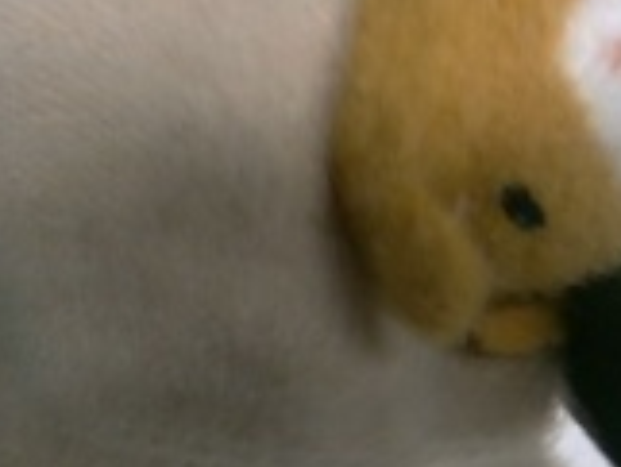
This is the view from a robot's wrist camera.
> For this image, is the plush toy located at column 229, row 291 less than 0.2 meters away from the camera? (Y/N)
Y
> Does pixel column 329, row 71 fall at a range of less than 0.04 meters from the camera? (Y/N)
N
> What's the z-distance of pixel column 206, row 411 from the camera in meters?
It's about 0.082 meters away.
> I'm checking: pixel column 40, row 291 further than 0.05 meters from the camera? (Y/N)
Y
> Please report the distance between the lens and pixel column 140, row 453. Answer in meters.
Somewhere near 0.082 meters.
